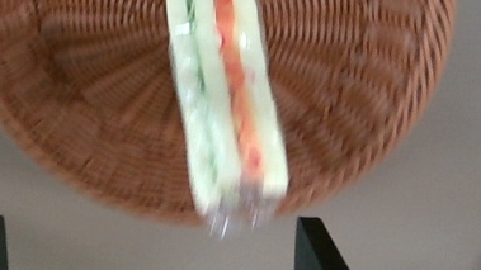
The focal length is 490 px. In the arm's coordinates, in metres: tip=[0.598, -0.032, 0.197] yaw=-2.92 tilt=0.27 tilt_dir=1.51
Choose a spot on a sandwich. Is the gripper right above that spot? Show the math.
Sandwich: pixel (225, 90)
Where the gripper would land: (183, 77)
Offset right in the image: about 0.023 m
Offset up in the image: about -0.003 m
Image right, in the arm's axes = (cos(yaw), sin(yaw)) = (cos(-2.92), sin(-2.92)) = (-0.976, -0.220)
Image up, in the arm's axes = (-sin(yaw), cos(yaw)) = (0.220, -0.976)
Move = offset right * image right + offset up * image up = 0.023 * (-0.976, -0.220) + (-0.003) * (0.220, -0.976) = (-0.023, -0.002) m
Goal = tip + move = (0.598, -0.032) + (-0.023, -0.002) = (0.575, -0.034) m
Distance to move = sqrt((-0.023)^2 + (-0.002)^2) = 0.023 m
Lined up (within 0.02 m)? 0.023 >= 0.02, so no
